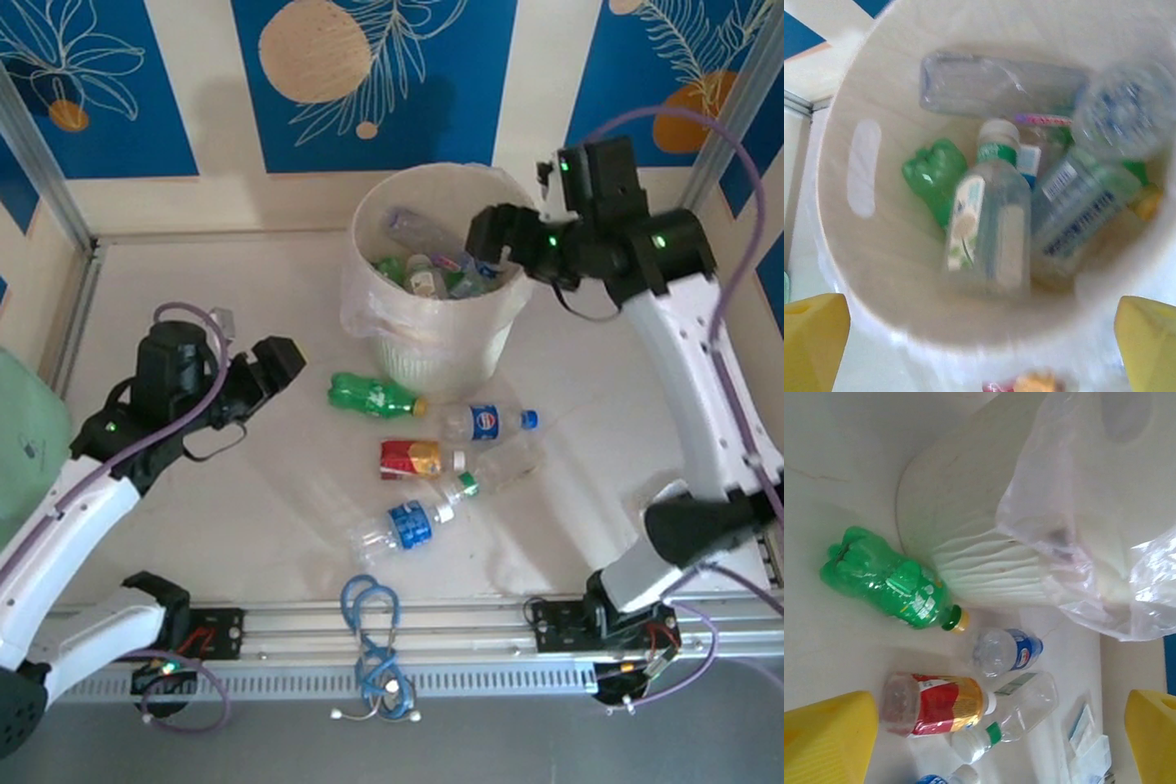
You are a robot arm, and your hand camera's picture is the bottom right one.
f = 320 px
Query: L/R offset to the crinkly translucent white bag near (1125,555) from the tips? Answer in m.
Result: Right 0.08m.
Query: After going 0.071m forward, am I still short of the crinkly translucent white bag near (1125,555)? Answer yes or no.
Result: Yes.
